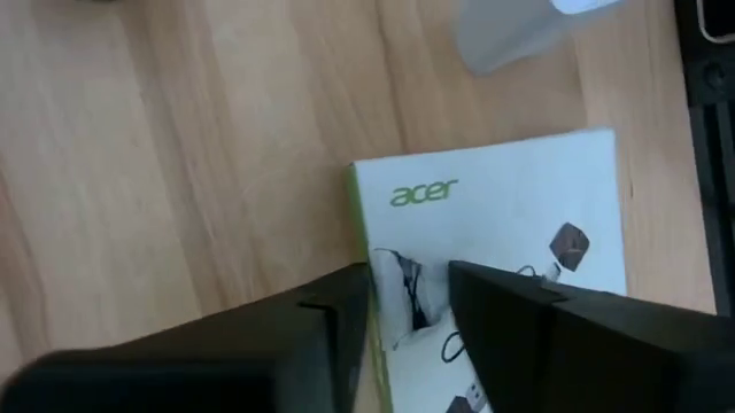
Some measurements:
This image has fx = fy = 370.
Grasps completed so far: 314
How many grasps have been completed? 314 grasps
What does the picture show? A white box with a green acer logo lies on a wooden surface, with dark gripper fingers in front of it.
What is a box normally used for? Holding or packaging things.
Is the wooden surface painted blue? No, it's light brown.
